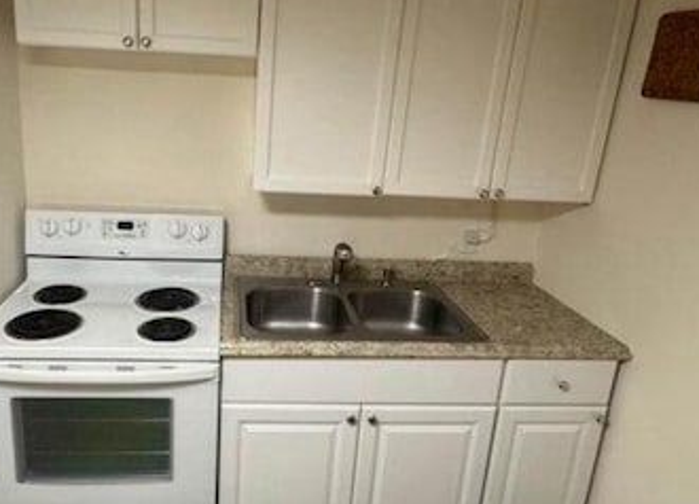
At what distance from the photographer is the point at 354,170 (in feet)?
6.47

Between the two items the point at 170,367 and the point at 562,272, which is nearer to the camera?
the point at 170,367

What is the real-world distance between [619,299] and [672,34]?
0.87 m

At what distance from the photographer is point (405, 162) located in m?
2.00

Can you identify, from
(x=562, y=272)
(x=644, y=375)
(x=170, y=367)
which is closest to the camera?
(x=170, y=367)

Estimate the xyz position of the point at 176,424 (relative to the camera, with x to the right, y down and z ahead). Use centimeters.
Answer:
(-58, 56, 167)

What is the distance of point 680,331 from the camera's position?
174cm

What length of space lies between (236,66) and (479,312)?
1.37 meters

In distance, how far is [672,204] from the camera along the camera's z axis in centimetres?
178

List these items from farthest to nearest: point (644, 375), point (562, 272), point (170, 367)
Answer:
point (562, 272) > point (644, 375) > point (170, 367)

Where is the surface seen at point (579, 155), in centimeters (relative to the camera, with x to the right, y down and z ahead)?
(82, -36, 209)

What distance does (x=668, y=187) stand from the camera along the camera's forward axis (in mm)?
1801

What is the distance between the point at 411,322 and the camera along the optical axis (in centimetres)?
234

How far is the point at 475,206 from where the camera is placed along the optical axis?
2.41m

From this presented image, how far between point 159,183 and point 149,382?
900 mm

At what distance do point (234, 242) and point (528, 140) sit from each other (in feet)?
4.04

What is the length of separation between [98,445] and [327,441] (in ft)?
2.55

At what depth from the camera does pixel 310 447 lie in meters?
1.84

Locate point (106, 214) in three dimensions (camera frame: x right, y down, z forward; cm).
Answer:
(-99, -15, 200)

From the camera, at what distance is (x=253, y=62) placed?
206 centimetres

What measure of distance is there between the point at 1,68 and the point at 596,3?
6.89 feet

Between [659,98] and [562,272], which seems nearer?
[659,98]
